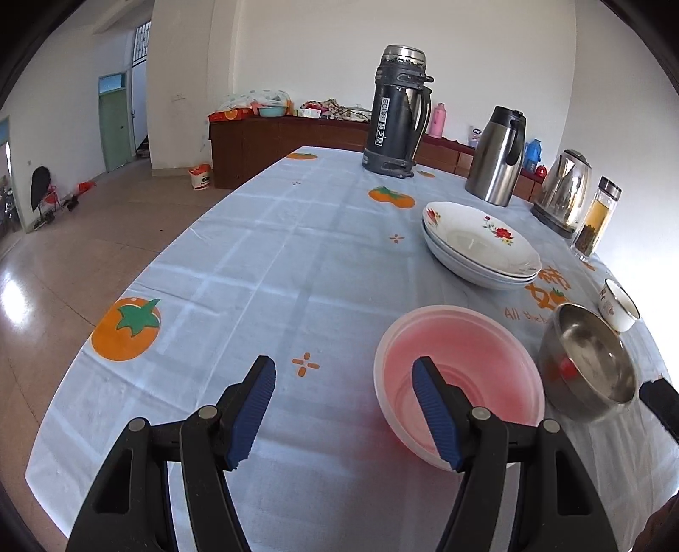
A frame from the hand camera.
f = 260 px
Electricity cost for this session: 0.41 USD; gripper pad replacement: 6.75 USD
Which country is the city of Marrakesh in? Morocco
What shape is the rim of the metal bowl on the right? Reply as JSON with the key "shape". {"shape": "round"}
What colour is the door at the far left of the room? The door is green.
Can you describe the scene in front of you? I see a table covered with a pale cloth printed with orange fruit, holding bowls, a stack of floral dishes, a tall flask and some metal jugs. Behind it is a long brown cabinet with assorted items on top, against a plain white wall. To the left, a tiled floor leads towards a green door.
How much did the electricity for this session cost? 0.41 USD
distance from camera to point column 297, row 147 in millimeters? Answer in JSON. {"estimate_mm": 2104}
